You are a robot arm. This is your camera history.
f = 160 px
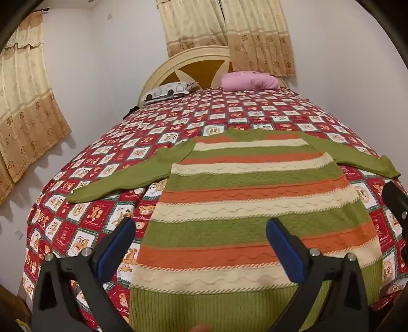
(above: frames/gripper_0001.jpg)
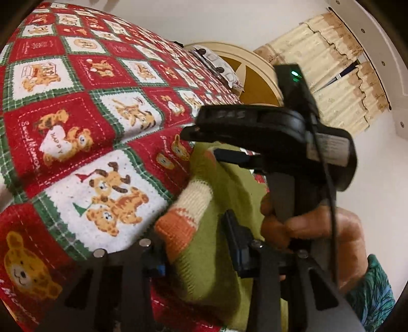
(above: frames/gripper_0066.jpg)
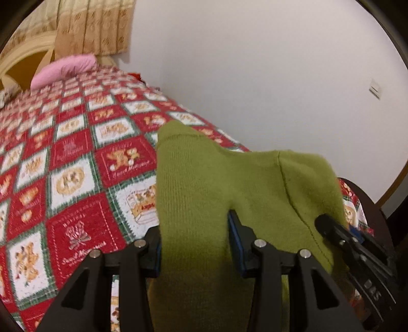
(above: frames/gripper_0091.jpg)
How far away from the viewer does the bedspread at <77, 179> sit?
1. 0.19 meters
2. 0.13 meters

1

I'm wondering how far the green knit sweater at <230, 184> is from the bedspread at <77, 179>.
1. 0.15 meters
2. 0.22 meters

2

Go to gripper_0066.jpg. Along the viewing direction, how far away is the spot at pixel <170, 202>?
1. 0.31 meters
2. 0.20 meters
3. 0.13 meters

3

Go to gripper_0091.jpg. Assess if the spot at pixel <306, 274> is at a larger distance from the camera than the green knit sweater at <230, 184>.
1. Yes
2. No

2

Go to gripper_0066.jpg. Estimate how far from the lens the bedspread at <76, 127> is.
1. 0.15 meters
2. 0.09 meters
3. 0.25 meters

2

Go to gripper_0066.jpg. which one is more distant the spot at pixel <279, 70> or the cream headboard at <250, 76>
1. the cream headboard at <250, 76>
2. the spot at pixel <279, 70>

1

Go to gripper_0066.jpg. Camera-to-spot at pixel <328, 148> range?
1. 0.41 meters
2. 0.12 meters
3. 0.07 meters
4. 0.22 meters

3

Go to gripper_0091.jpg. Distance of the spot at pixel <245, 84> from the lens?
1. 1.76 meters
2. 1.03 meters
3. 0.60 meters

2

